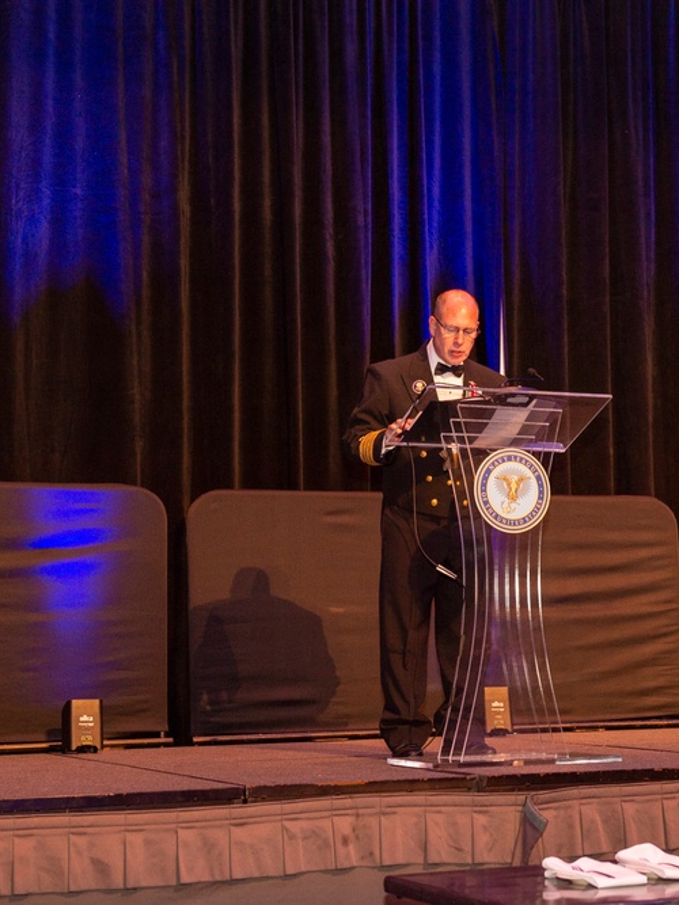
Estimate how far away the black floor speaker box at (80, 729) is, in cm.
555.9
